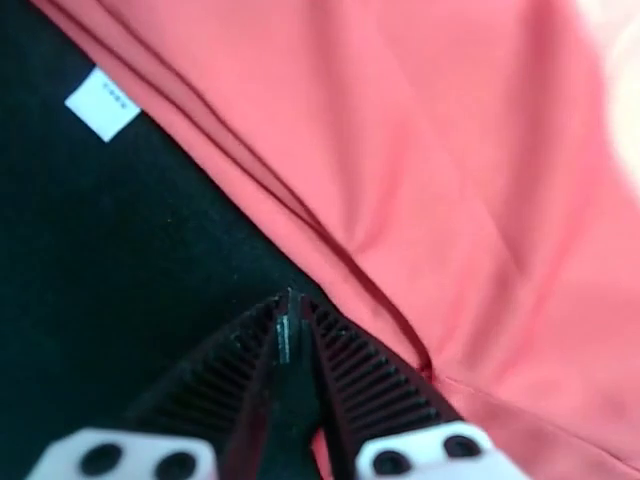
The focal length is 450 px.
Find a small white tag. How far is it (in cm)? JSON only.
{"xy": [103, 103], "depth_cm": 14.4}
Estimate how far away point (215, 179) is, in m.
0.142
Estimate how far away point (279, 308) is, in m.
0.122
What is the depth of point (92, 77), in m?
0.142
